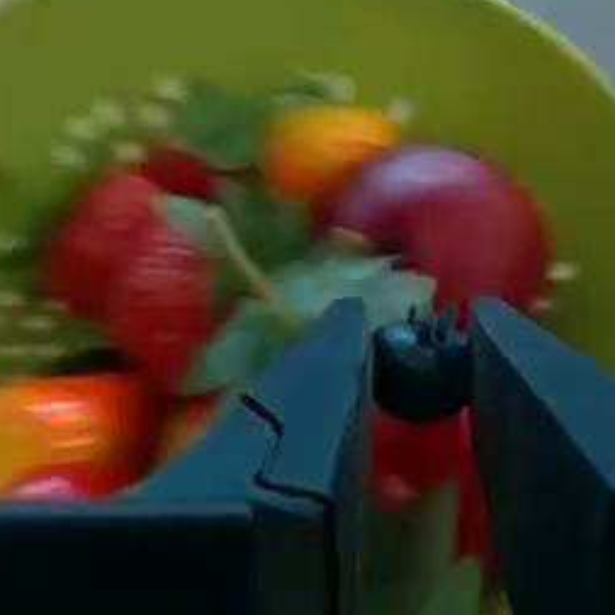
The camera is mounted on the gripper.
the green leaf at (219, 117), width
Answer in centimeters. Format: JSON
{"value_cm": 2.0}

